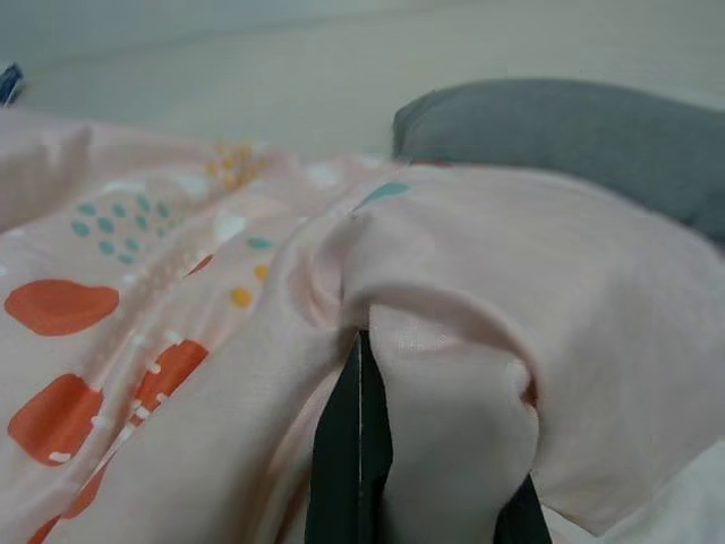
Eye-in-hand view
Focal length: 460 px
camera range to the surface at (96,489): 86 millimeters
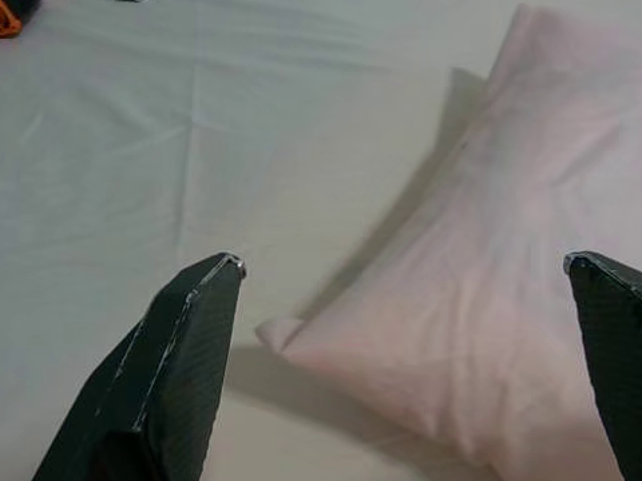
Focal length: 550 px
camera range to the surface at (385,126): 574 millimeters
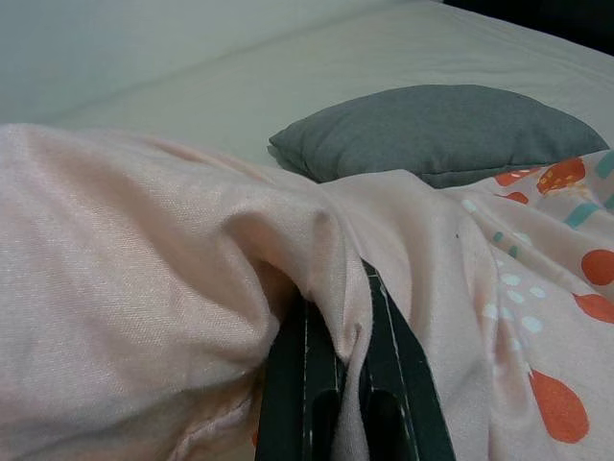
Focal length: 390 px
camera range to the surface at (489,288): 124 millimeters
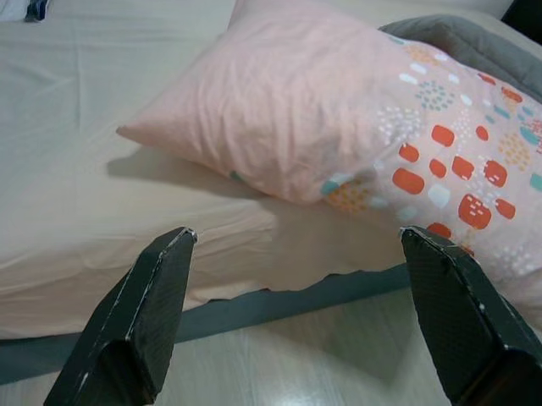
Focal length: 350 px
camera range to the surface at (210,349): 774 millimeters
